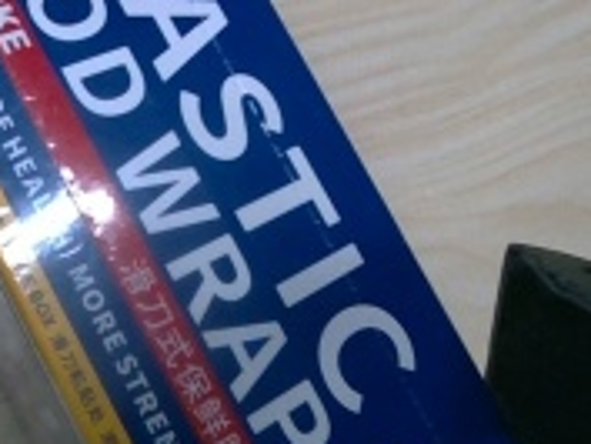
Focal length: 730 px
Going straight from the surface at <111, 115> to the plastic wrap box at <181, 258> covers 0.019 meters.
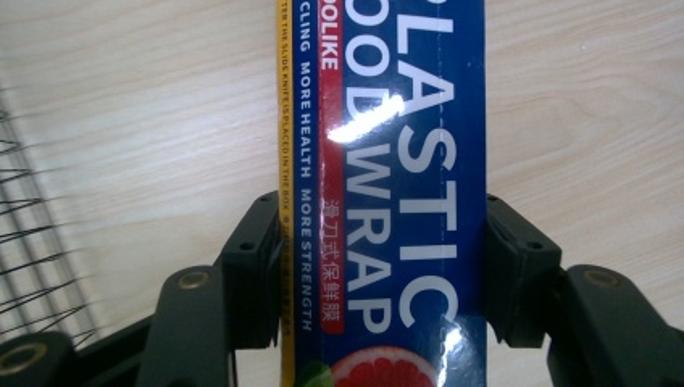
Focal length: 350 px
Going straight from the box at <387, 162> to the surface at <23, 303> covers 0.188 meters.
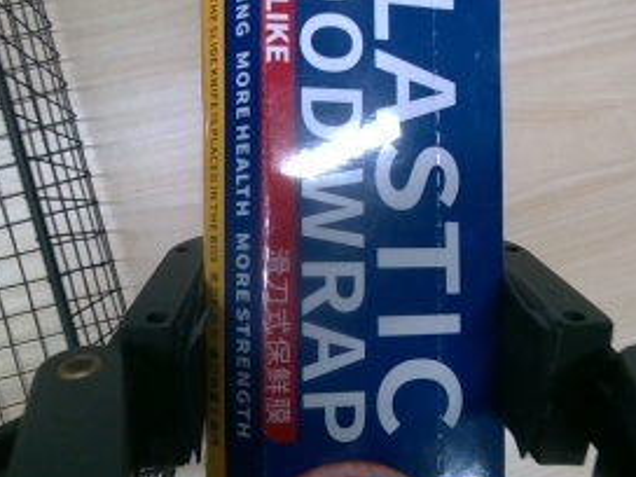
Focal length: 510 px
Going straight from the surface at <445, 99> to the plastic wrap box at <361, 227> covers 0.026 meters.
